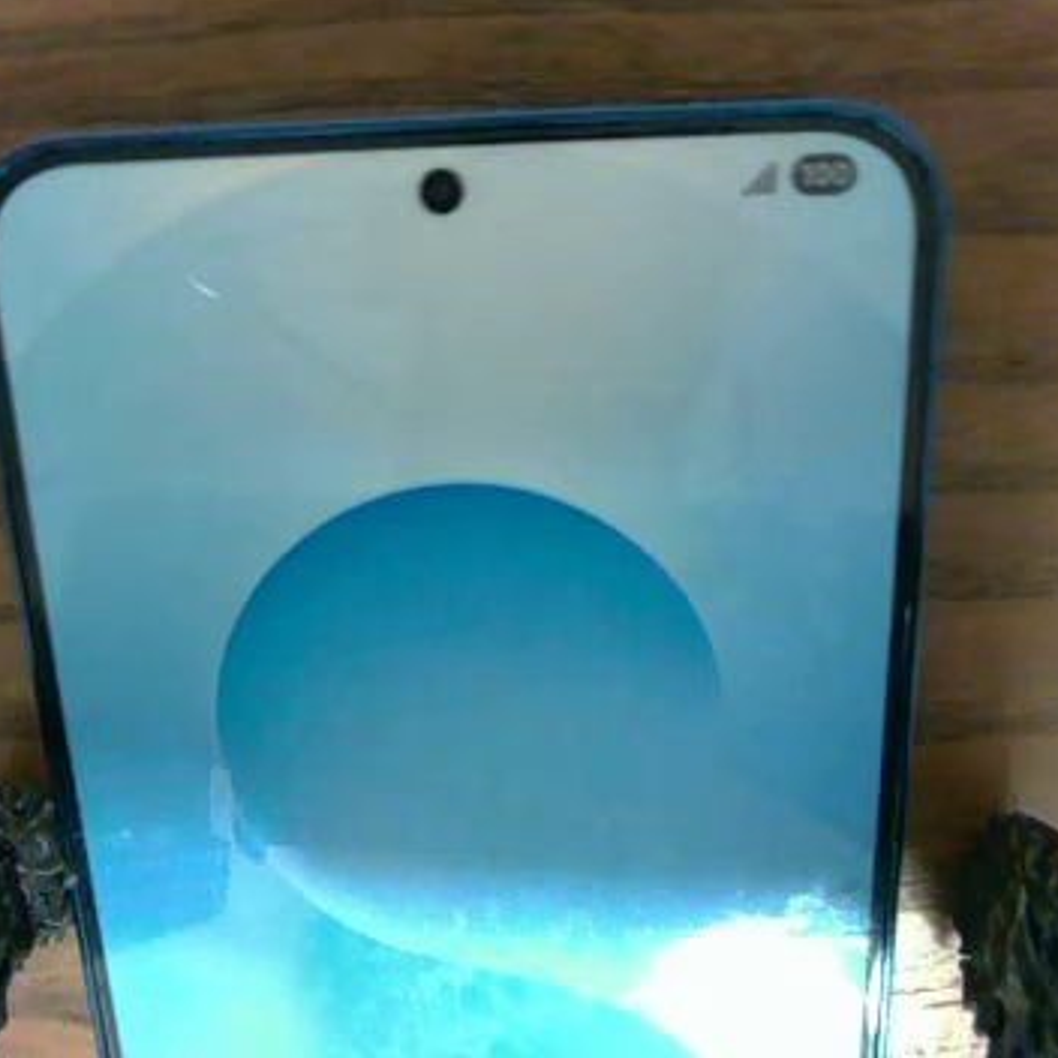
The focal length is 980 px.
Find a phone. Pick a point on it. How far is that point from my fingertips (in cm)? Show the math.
Where the fingertips would meet: pixel (494, 864), depth ≈ 9.5 cm
Phone: pixel (458, 383), depth ≈ 7.9 cm
Ahead = object depth − fingertip depth = 7.9 − 9.5 = -1.6 cm
Right of the fingertips ≈ -0.3 cm
Down from the fingertips ≈ -4.5 cm
Straight-line distance = √(ahead² + right² + down²) = √((-1.6)² + (-0.3)² + (-4.5)²) = 4.8 cm
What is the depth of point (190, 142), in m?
0.080
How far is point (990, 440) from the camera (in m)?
0.088
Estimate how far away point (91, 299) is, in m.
0.079
